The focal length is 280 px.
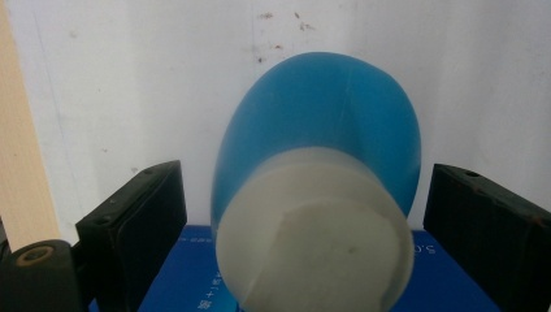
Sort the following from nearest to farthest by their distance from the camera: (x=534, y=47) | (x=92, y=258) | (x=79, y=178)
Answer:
(x=92, y=258), (x=534, y=47), (x=79, y=178)

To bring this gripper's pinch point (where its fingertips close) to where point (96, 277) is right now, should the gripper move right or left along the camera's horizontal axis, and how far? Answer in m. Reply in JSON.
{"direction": "left", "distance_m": 0.050}

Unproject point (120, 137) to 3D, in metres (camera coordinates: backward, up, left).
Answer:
(-0.251, 0.017, 0.139)

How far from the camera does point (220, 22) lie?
22.4 cm

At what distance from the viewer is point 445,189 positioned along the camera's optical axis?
8.9 cm

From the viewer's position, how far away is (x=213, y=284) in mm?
209

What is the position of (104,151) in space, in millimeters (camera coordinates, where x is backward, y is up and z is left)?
(-255, 5, 156)

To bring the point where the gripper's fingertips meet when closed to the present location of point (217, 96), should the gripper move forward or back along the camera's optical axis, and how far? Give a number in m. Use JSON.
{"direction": "forward", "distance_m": 0.124}

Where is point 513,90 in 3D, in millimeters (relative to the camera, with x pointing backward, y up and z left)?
(-220, 52, -187)

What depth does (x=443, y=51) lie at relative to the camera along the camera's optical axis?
8.53 inches

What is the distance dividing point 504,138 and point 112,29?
334mm

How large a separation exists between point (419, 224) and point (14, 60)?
0.380m

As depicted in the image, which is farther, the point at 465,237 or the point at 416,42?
the point at 416,42

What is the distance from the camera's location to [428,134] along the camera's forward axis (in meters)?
0.233

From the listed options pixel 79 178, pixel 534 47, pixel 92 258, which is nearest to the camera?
pixel 92 258

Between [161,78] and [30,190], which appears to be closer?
[161,78]

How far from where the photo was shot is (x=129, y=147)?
25.3 cm

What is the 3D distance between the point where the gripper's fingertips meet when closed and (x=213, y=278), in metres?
0.143

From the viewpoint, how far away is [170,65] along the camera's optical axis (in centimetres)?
23.4

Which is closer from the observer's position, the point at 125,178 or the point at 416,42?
the point at 416,42

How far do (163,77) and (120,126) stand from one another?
0.060 m

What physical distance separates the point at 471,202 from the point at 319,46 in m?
0.176

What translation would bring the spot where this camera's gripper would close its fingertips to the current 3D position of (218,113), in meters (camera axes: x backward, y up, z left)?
(-0.127, 0.044, 0.058)

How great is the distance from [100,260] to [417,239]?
25.1cm

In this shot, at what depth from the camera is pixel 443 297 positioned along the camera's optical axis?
0.650 feet

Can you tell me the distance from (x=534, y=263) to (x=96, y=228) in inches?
3.90

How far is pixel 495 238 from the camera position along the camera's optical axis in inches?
2.85
